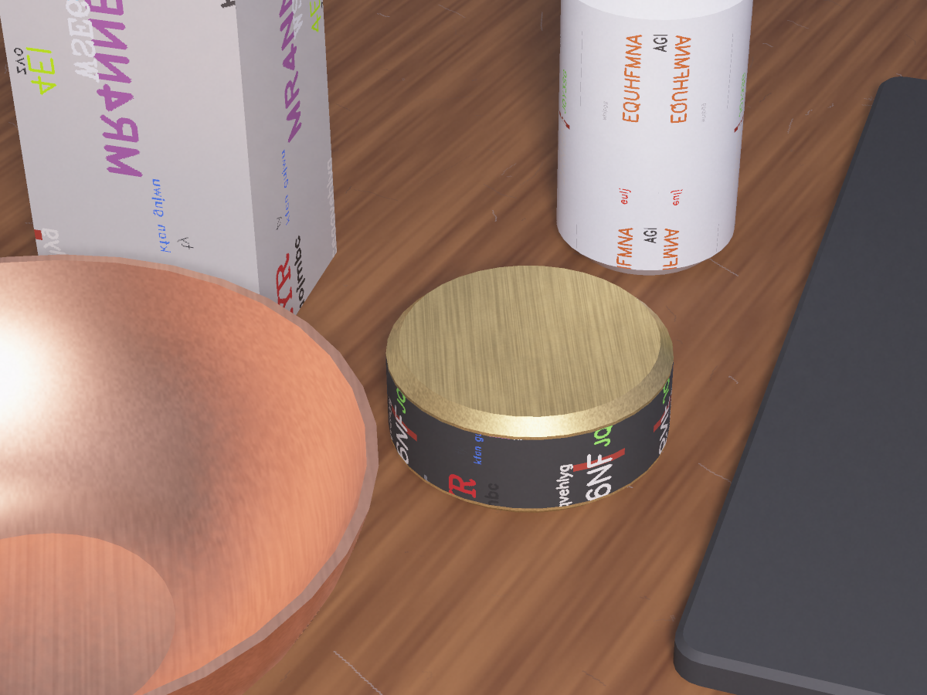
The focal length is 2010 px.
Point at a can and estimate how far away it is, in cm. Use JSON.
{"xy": [529, 388], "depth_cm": 57.2}
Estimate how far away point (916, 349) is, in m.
0.625
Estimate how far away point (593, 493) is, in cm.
57.8
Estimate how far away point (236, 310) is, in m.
0.568
